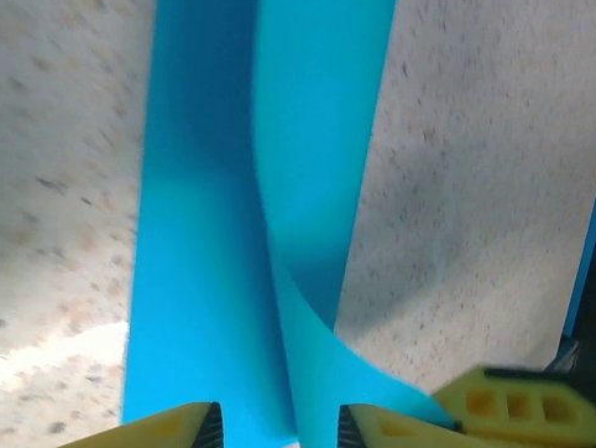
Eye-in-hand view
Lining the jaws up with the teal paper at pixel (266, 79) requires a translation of 1cm left and 5cm up.
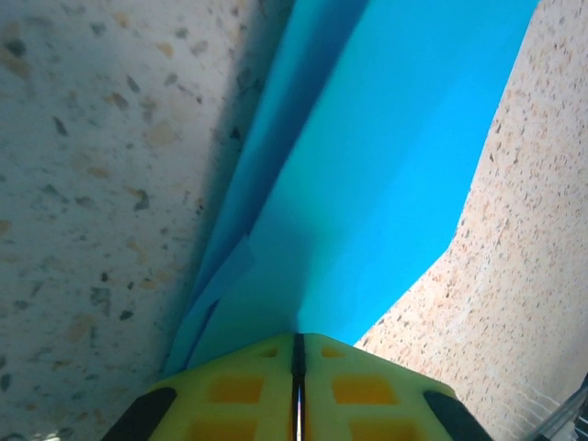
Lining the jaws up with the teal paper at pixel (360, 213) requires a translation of 2cm right and 3cm up.
